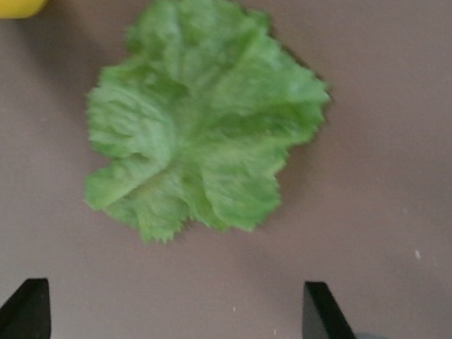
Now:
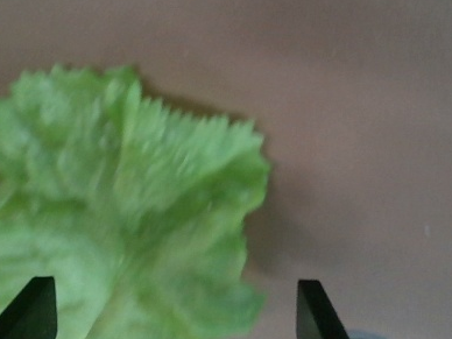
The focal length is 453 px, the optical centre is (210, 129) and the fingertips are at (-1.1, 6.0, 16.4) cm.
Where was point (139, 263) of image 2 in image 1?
[199, 150]
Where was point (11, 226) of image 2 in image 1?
[127, 85]
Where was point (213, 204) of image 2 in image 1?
[271, 131]
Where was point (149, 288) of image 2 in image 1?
[193, 174]
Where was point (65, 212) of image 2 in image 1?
[168, 93]
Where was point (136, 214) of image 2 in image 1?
[218, 113]
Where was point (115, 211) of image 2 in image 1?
[206, 105]
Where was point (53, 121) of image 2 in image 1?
[198, 27]
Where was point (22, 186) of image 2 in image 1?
[151, 62]
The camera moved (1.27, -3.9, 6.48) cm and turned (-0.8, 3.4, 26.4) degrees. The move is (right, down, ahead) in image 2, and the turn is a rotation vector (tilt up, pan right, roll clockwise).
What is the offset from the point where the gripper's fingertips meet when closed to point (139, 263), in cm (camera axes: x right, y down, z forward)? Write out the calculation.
Match in image 1: (199, 150)
Lens distortion: small
With the camera's turn undone = (199, 150) rotated by (0.8, -3.4, -26.4) degrees = (182, 153)
Parallax in y = 153 − 263 = -110 px
Pixels from centre = 153 − 129 = 24 px
Depth = (focal length × move down − pixels from centre × move ahead) ÷ parallax = (453 × (-3.9) − 24 × 6.48) ÷ (-110) = (-1766.7 − 155.52) ÷ (-110) = -1922.22 ÷ (-110) = 17.5 cm
Right of the camera = (x − centre x) × depth ÷ focal length = (139 − 210) × 17.5 ÷ 453 = -2.7 cm
Down from the camera = (y − centre y) × depth ÷ focal length = (263 − 129) × 17.5 ÷ 453 = 5.2 cm
Offset = (right, down, depth) − fingertips = (-2.7, 5.2, 17.5) − (-1.1, 6.0, 16.4) = (-1.6, -0.8, 1.1) cm
Between the fingers? maybe
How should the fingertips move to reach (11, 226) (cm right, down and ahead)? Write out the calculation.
Match in image 1: (127, 85)
Lens distortion: small
With the camera's turn undone = (127, 85) rotated by (0.8, -3.4, -26.4) degrees = (87, 126)
Parallax in y = 126 − 226 = -100 px
Pixels from centre = 126 − 129 = -3 px
Depth = (focal length × move down − pixels from centre × move ahead) ÷ parallax = (453 × (-3.9) − (-3) × 6.48) ÷ (-100) = (-1766.7 − (-19.44)) ÷ (-100) = -1747.26 ÷ (-100) = 17.5 cm
Right of the camera = (x − centre x) × depth ÷ focal length = (11 − 210) × 17.5 ÷ 453 = -7.7 cm
Down from the camera = (y − centre y) × depth ÷ focal length = (226 − 129) × 17.5 ÷ 453 = 3.7 cm
Offset = (right, down, depth) − fingertips = (-7.7, 3.7, 17.5) − (-1.1, 6.0, 16.4) = (-6.6, -2.3, 1.1) cm
Between the fingers? no
